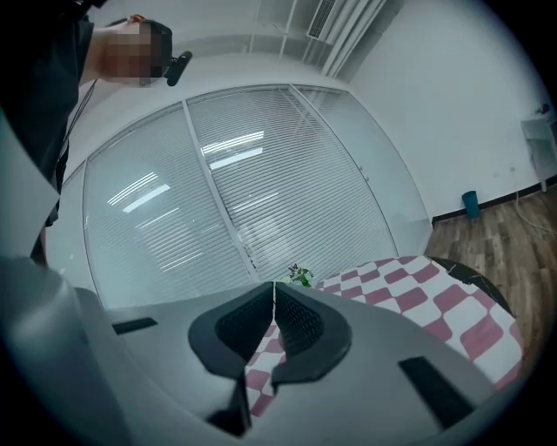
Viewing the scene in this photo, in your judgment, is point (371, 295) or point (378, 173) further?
point (378, 173)

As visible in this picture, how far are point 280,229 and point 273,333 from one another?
1.667ft

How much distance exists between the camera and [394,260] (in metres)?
0.43

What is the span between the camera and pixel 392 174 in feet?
3.63

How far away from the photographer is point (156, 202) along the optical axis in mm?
615

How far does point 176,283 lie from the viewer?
56.0 centimetres

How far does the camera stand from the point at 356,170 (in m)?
0.97

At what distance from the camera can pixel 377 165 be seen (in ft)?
3.49

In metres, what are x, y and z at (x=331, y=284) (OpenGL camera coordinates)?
(0.260, -0.316, -0.577)

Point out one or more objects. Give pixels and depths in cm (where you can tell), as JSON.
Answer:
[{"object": "cloth", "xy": [417, 288]}, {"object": "flowers", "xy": [299, 275], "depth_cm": 51.0}]

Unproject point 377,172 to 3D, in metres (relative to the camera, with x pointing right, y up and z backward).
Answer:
(0.946, 0.445, -1.036)

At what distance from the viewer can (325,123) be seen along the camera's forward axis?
101.4 centimetres

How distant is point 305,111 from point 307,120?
0.439 feet

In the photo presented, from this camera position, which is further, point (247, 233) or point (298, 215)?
point (298, 215)

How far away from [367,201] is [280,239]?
772mm

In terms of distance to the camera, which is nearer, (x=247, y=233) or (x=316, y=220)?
(x=247, y=233)

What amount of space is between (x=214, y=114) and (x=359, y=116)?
1.63 m

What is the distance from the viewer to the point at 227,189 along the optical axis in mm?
723
